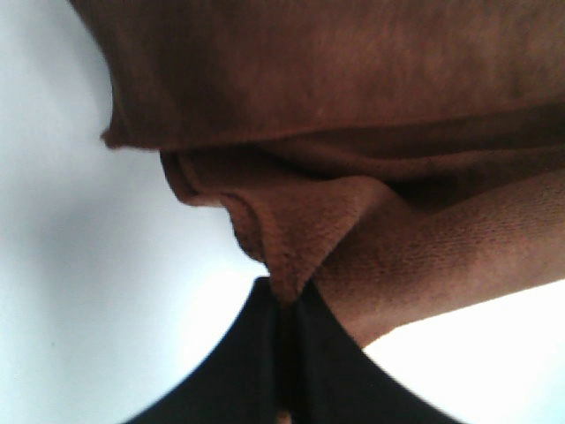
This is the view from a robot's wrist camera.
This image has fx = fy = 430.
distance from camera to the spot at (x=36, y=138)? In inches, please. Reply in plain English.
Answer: The spot at (x=36, y=138) sits 6.6 inches from the camera.
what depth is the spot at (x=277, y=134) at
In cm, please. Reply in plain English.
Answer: In this image, the depth of the spot at (x=277, y=134) is roughly 17.8 centimetres.
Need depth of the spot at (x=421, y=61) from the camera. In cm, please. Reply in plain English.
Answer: In this image, the depth of the spot at (x=421, y=61) is roughly 18.9 centimetres.
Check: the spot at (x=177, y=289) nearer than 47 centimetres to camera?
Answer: Yes
